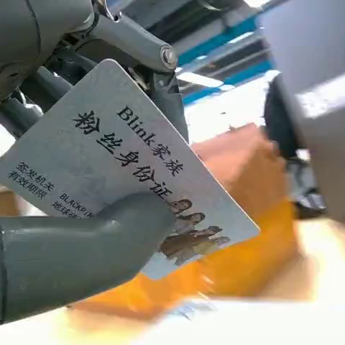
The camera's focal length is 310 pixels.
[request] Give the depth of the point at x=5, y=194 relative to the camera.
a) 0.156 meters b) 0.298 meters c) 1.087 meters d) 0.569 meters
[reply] c
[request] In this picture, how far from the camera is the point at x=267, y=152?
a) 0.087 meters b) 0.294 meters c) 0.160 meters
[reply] b
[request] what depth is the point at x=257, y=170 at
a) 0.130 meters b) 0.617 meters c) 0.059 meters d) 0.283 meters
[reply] d
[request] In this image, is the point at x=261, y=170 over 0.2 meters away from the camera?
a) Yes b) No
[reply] a
